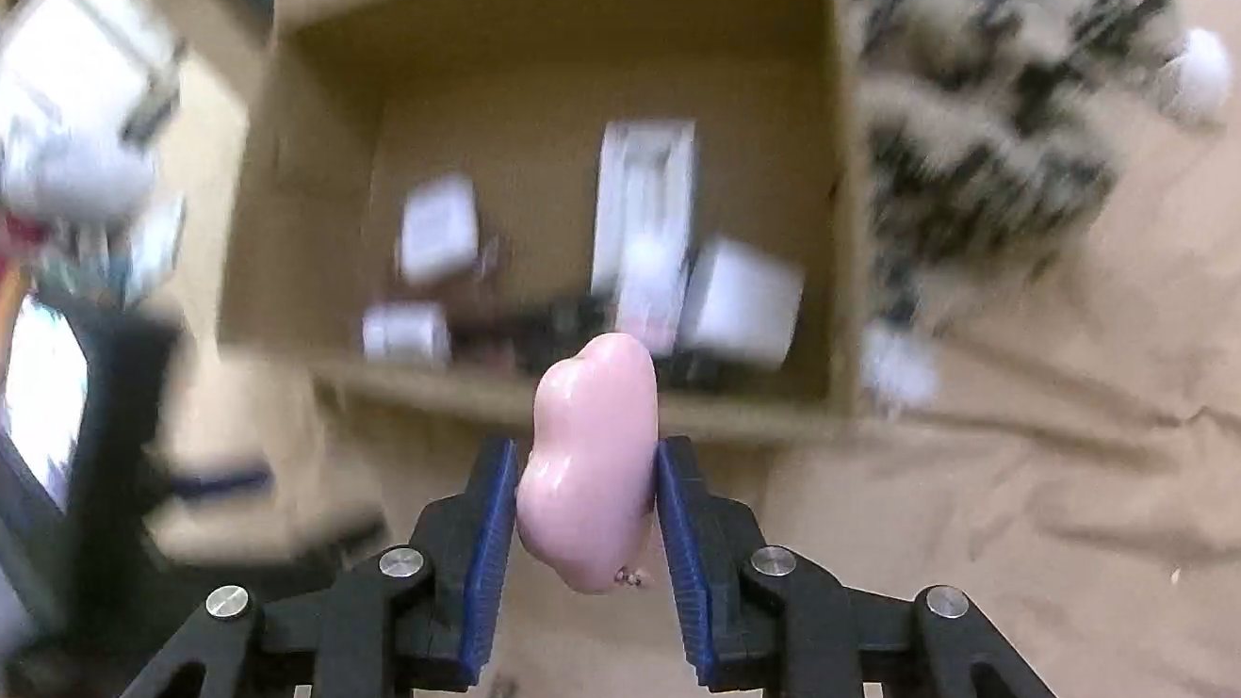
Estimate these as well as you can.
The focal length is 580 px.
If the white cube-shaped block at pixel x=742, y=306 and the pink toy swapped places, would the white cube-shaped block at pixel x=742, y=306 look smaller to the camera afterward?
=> No
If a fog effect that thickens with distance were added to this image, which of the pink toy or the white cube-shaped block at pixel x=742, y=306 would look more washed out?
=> The white cube-shaped block
